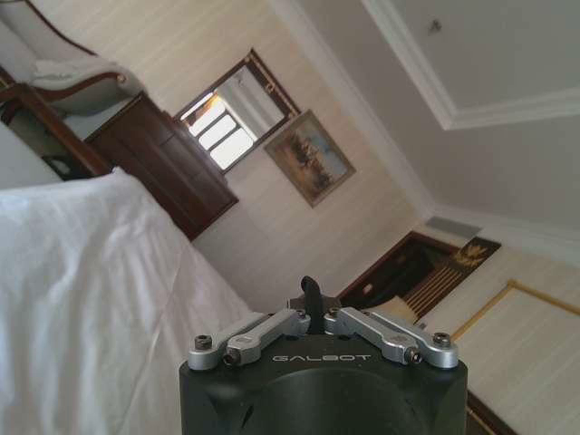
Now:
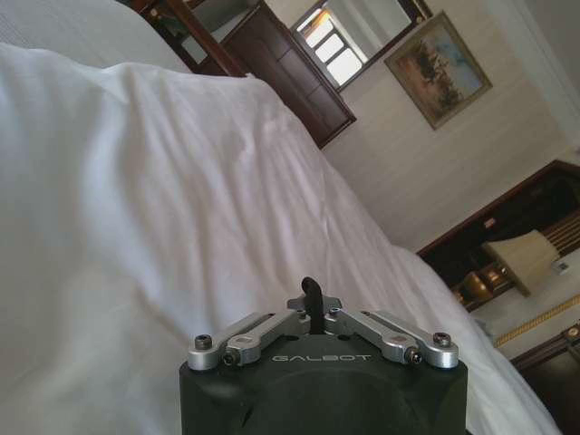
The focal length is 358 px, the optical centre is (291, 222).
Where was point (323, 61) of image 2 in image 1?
[205, 148]
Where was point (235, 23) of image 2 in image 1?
[116, 109]
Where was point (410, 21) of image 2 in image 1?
[283, 116]
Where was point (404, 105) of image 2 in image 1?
[284, 186]
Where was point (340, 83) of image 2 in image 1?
[223, 168]
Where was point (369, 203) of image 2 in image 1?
[258, 277]
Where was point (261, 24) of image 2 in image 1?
[142, 113]
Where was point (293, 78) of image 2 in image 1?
[176, 162]
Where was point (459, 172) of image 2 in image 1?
[337, 244]
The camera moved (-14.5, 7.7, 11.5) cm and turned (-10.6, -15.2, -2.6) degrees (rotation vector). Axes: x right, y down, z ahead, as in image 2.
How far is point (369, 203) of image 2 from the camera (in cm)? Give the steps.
Match in image 1: (258, 277)
Lens distortion: small
Corrected for the turn = (258, 277) rotated by (10.6, 15.2, 2.6) degrees = (353, 211)
Disparity in x = 353 - 369 = -16 px
Pixels from centre = 353 - 291 = 62 px
Depth = (focal length * move right - pixels from centre * move ahead) / disparity = (358 * (-14.5) - 62 * 11.5) / (-16) = (-5191 - 713) / (-16) = -5904 / (-16) = 369.0 cm
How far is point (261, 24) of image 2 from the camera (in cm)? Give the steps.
Match in image 1: (142, 113)
Lens distortion: small
Corrected for the turn = (142, 113) rotated by (10.6, 15.2, 2.6) degrees = (244, 41)
Disparity in x = 244 - 261 = -17 px
Pixels from centre = 244 - 291 = -47 px
Depth = (focal length * move right - pixels from centre * move ahead) / disparity = (358 * (-14.5) - (-47) * 11.5) / (-17) = (-5191 - (-540.5)) / (-17) = -4650.5 / (-17) = 273.6 cm
